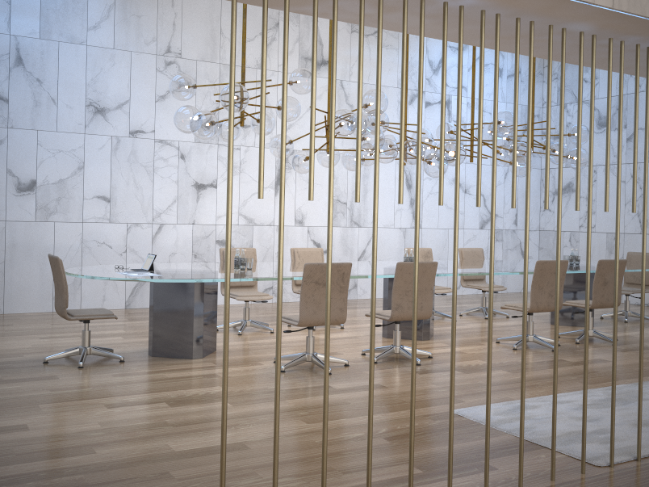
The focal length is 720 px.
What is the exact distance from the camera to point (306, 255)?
31.0ft

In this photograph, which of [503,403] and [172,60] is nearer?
[503,403]

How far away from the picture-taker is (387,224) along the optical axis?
1271cm

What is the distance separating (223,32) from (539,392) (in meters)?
7.55

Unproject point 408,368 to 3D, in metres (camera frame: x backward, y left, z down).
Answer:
(-6.76, -0.78, 1.17)

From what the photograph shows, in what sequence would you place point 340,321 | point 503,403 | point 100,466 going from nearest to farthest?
1. point 100,466
2. point 503,403
3. point 340,321

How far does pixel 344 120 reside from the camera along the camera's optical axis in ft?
23.7

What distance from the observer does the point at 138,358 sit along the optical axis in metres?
6.94

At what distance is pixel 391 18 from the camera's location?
390 centimetres

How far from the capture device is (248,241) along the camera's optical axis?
1138 cm

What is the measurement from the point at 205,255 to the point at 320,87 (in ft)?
11.2

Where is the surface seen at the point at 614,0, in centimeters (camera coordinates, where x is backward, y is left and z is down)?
(-363, -149, -124)

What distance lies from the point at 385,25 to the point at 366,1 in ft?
1.53

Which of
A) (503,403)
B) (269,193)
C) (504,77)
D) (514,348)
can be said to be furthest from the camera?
(504,77)

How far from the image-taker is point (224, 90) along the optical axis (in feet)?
22.1

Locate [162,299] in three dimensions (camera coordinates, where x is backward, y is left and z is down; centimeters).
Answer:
(-699, 158, 54)

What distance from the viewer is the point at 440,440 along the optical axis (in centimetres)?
459

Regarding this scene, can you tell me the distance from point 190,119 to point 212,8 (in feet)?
15.4

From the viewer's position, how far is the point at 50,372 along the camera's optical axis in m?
6.23

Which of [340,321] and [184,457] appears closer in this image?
[184,457]

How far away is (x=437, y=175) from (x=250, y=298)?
103 inches

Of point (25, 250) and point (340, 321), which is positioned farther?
point (25, 250)

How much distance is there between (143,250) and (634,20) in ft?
26.6
